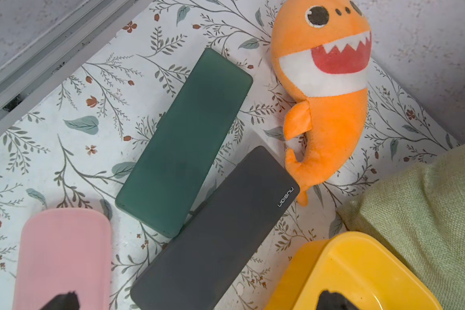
longest extent of the green case at pixel [156, 196] ... 19 cm
object width the green case at pixel [156, 196] ... 7 cm
